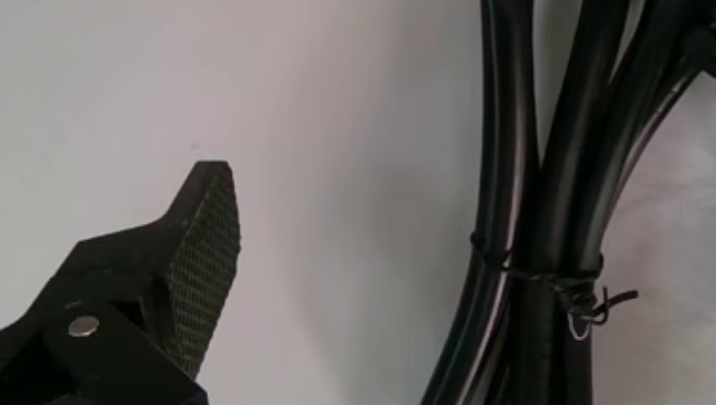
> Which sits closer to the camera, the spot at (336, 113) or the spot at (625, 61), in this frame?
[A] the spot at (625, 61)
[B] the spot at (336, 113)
A
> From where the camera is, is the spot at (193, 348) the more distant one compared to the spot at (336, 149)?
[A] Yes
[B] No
B
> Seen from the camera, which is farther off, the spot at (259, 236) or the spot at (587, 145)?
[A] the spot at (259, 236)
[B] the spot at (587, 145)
A
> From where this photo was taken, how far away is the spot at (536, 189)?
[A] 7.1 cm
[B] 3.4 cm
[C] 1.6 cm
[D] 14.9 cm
D
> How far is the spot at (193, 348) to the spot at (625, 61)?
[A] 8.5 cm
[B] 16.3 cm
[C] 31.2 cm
A
